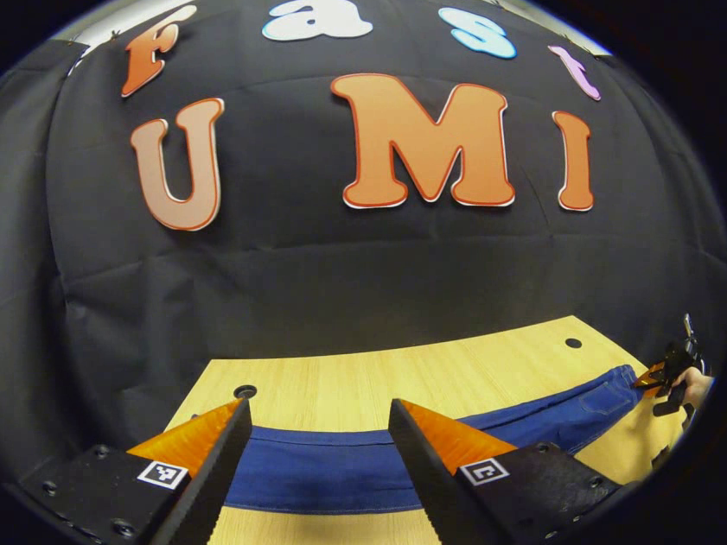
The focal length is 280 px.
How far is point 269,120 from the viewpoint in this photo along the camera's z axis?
1.387ft

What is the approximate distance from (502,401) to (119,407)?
1.00m

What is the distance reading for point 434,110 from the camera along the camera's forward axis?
421 mm

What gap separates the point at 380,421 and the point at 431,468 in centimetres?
43.8

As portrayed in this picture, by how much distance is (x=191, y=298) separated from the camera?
1.838 feet

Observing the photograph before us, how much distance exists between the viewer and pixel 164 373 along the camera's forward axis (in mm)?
573

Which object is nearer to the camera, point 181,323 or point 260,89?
point 260,89

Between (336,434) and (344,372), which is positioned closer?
(336,434)

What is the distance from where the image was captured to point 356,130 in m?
0.44

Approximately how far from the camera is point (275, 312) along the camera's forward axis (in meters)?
0.61

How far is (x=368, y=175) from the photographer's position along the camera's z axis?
48.2 centimetres

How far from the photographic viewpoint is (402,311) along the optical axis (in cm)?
63.7

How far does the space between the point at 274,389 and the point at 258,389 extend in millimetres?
41

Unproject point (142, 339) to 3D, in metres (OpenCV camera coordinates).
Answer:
(-0.574, 0.195, 0.534)

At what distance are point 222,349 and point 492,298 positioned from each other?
2.330ft

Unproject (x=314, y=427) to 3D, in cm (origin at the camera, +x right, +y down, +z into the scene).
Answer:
(-8.1, 32.9, 43.7)

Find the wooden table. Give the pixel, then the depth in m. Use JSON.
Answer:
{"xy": [370, 387], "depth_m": 0.555}
